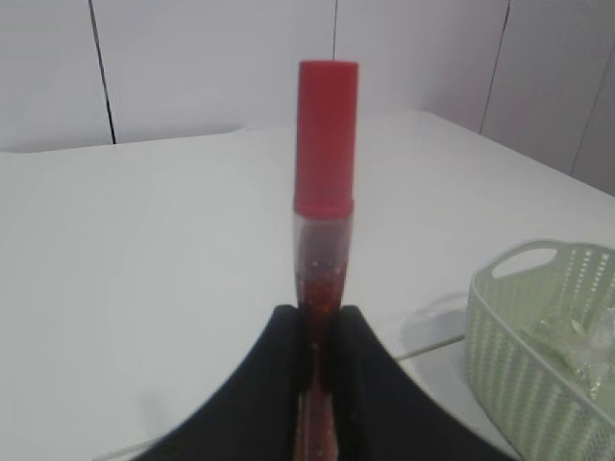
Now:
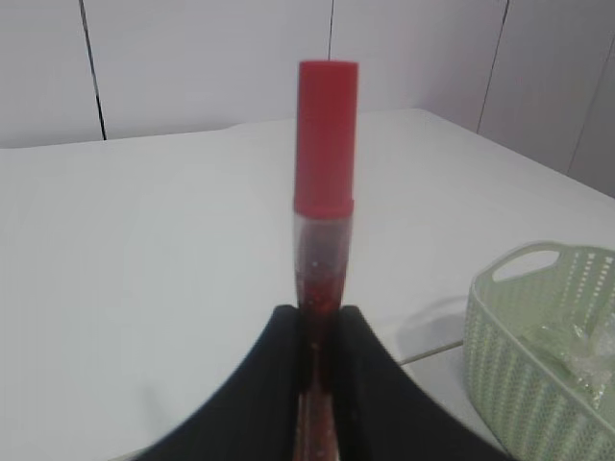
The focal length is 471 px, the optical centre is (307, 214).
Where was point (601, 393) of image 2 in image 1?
[598, 384]
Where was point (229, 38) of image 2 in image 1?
[234, 43]
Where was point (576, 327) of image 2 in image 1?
[573, 322]
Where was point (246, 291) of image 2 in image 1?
[254, 289]
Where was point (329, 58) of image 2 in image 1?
[333, 59]
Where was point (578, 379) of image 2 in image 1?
[577, 371]
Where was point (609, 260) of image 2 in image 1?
[605, 257]
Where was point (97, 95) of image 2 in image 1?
[106, 99]
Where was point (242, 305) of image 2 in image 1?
[251, 303]
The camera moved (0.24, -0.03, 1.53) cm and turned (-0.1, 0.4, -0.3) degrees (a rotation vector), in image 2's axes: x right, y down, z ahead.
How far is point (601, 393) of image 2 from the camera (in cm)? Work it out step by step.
Same point in image 1: (598, 384)
Lens distortion: small
With the camera's turn undone = (598, 384) rotated by (0.1, -0.4, 0.3) degrees = (592, 384)
Parallax in x = 592 - 601 = -9 px, too small to triangulate
Depth by eye ≈ 34.7 cm
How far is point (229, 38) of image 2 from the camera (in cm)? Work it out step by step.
Same point in image 1: (234, 43)
Lens distortion: small
With the camera's turn undone = (234, 43) rotated by (0.1, -0.4, 0.3) degrees = (231, 41)
Parallax in y = 41 - 38 = 3 px, too small to triangulate
Depth by eye ≈ 79.5 cm
